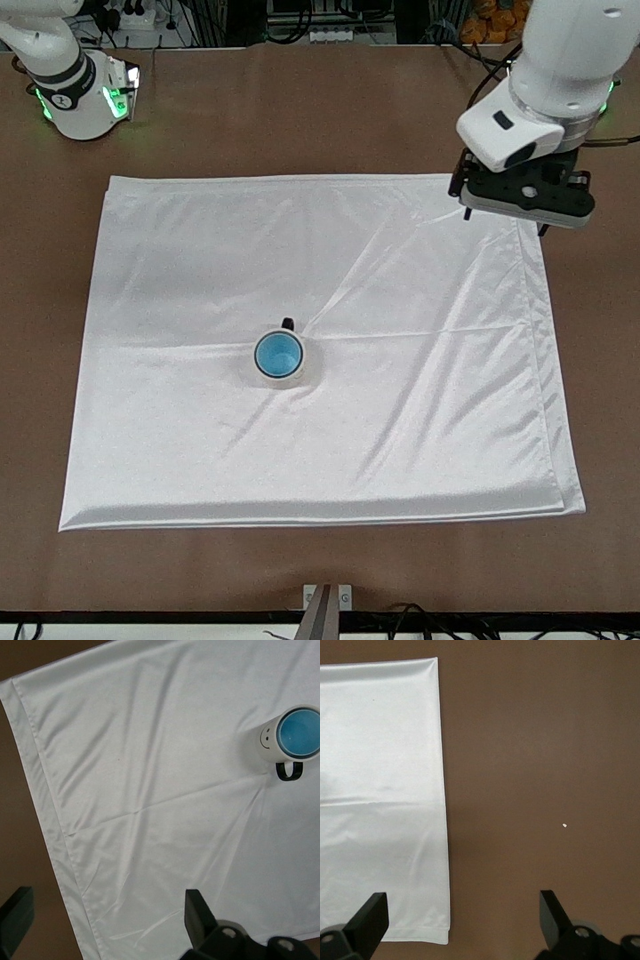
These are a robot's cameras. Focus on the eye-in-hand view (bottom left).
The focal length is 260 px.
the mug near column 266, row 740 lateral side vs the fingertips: right
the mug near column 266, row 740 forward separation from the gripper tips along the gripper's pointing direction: 31.7 cm
